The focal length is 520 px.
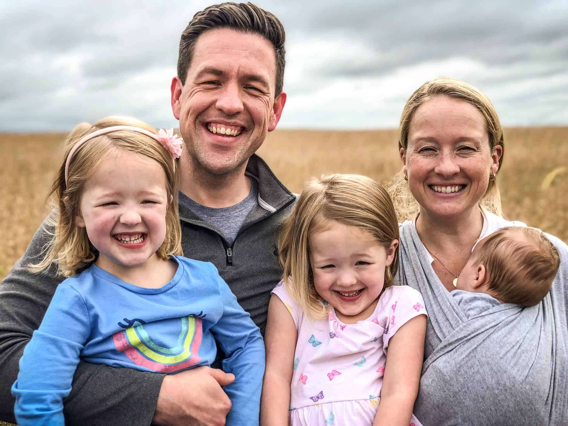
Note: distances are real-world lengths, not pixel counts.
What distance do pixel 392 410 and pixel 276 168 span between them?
37.5 feet

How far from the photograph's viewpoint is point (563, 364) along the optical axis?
2477 mm

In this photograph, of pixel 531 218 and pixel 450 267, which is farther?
pixel 531 218

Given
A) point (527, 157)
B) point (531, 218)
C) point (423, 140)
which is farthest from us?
point (527, 157)

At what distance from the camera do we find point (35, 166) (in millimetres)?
15438

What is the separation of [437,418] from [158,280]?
56.7 inches

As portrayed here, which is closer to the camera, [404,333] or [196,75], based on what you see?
[404,333]

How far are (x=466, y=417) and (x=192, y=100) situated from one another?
7.11ft

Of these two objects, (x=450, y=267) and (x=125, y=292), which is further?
(x=450, y=267)

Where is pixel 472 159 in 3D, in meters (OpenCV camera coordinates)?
(0.97, -0.28, 2.66)

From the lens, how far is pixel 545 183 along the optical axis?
24.3 feet

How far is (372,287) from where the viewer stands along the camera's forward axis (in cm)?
249

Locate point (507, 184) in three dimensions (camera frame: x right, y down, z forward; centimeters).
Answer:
(498, -64, 1152)

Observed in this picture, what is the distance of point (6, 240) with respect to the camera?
27.3 feet

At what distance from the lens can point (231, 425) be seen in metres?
2.38

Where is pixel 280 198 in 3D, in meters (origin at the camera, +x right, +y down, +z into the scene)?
(-0.02, -0.08, 3.08)

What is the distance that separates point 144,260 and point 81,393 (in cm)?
60

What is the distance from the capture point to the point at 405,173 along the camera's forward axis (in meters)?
3.04

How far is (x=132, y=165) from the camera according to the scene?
6.98ft

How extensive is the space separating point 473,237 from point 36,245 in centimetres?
232

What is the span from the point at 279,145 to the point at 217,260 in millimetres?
17651

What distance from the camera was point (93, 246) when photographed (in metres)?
2.31

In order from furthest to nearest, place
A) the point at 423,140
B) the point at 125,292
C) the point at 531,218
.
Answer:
the point at 531,218 > the point at 423,140 > the point at 125,292
